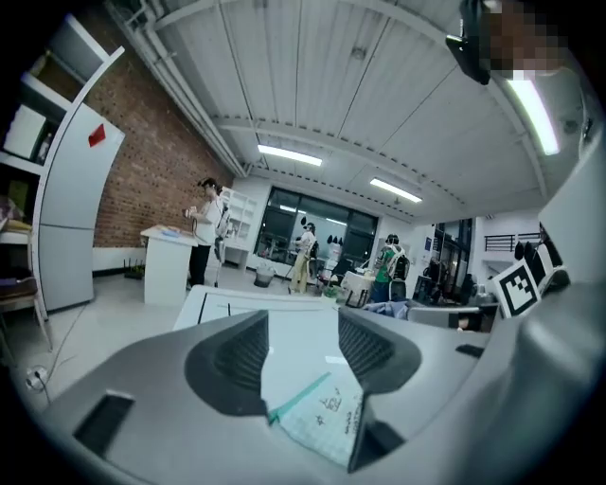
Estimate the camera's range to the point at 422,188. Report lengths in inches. 87.1 in
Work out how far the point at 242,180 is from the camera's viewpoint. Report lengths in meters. 3.742 m
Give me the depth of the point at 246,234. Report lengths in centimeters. 357.9 cm
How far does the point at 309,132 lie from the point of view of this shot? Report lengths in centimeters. 200.8 cm
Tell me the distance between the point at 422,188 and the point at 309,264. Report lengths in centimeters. 278.7 cm
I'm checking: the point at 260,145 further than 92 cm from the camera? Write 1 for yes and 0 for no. 1
